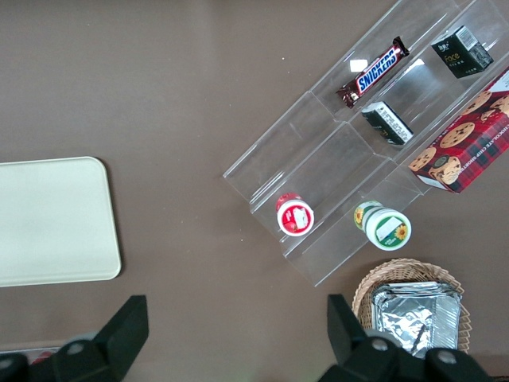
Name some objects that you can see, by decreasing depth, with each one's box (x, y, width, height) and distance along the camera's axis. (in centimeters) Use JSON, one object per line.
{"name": "round wicker basket", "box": [352, 259, 120, 94], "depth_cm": 63.0}
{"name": "clear plastic organizer", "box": [223, 0, 286, 285], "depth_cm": 60.3}
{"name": "chocolate bar", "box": [336, 37, 74, 71], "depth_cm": 50.4}
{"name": "chocolate bar", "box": [361, 102, 52, 43], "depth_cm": 45.6}
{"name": "white green plastic jar", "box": [354, 201, 57, 50], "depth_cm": 38.1}

